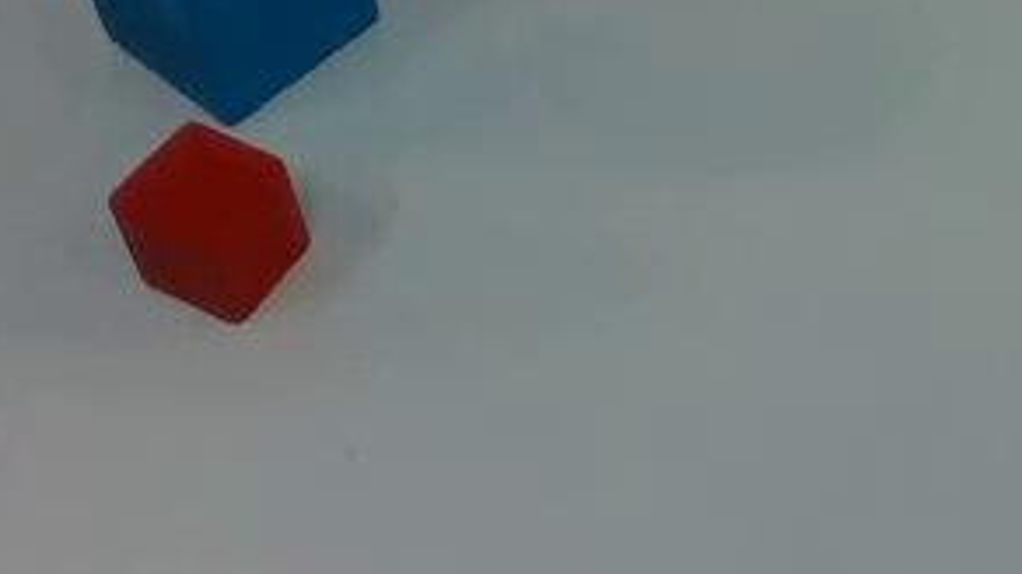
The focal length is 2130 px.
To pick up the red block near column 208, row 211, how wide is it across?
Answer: 3.9 centimetres
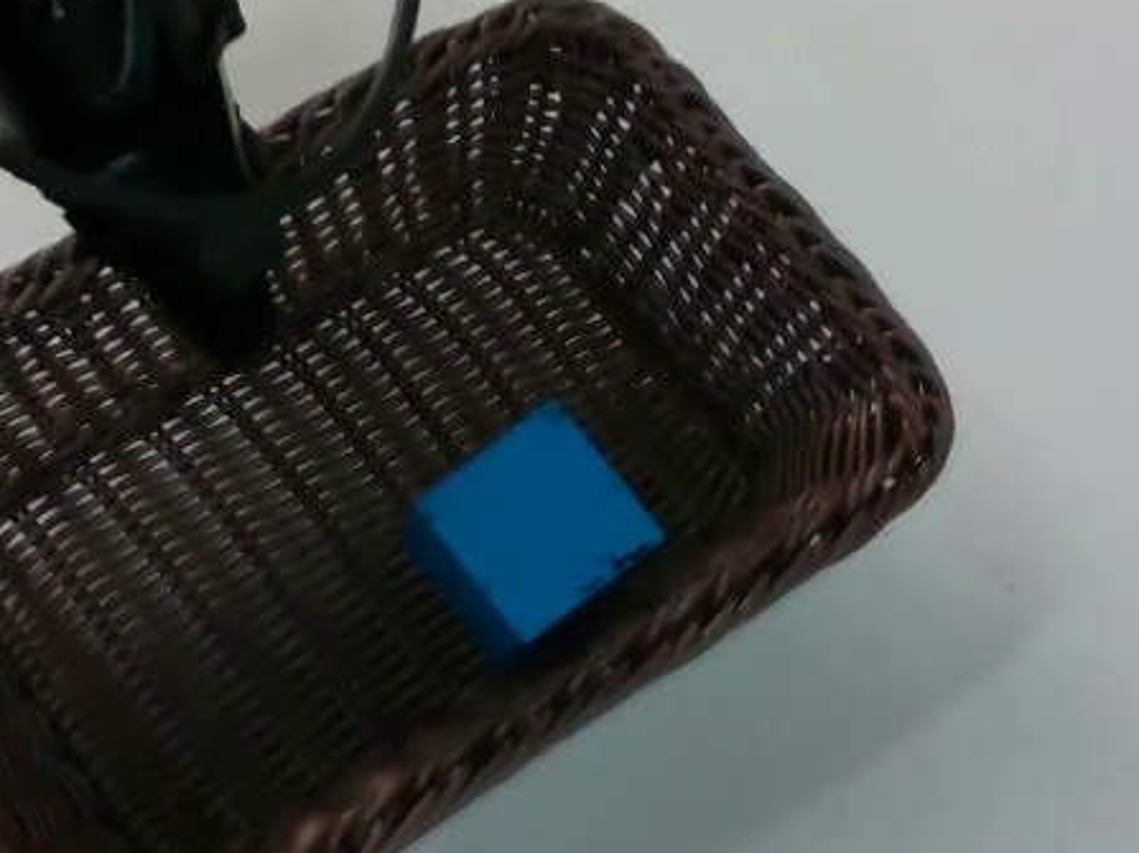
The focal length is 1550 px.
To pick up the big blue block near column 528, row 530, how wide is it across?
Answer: 6.3 centimetres
